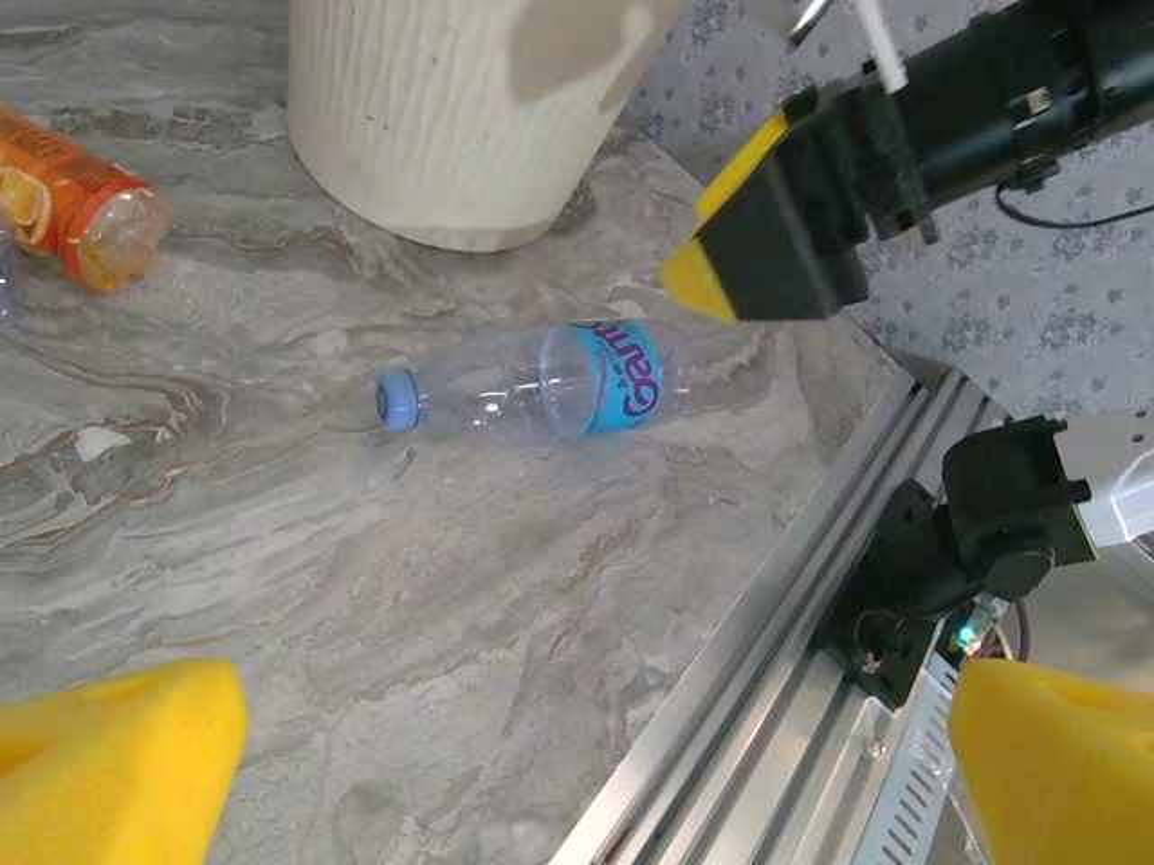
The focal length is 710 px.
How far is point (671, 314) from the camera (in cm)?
58.1
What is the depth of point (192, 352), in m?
0.384
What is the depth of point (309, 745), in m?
0.306
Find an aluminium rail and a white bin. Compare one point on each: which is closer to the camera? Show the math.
Aluminium rail: at (794, 595), depth ~ 47.1 cm
White bin: at (453, 109), depth ~ 41.3 cm
Compare the depths: 41.3 < 47.1
Closer to the camera: white bin
